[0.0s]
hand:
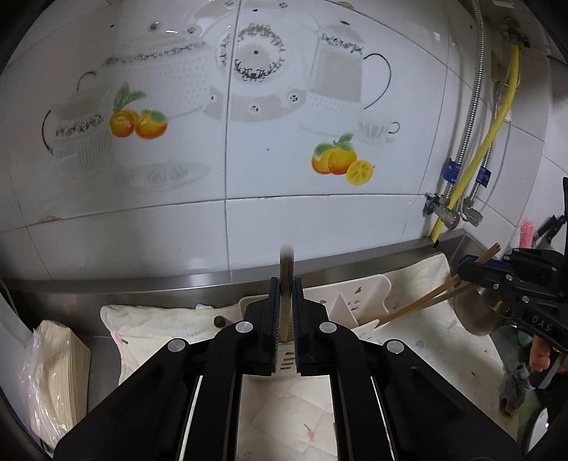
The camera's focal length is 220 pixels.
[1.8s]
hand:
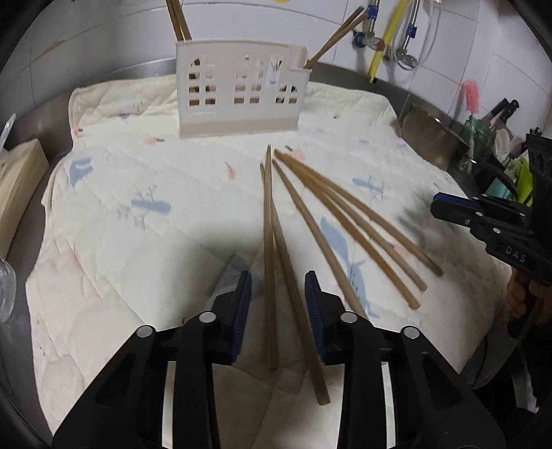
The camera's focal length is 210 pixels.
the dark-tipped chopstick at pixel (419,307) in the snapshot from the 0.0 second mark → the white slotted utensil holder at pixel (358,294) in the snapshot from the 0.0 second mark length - 90 millimeters.
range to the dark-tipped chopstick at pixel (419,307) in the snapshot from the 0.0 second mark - 212 millimeters.
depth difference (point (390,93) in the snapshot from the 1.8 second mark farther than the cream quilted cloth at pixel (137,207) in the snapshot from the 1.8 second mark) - 285 millimeters.
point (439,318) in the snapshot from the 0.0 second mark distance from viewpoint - 371 millimeters.
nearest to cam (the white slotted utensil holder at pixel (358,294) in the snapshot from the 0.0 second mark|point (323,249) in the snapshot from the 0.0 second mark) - The white slotted utensil holder at pixel (358,294) in the snapshot from the 0.0 second mark.
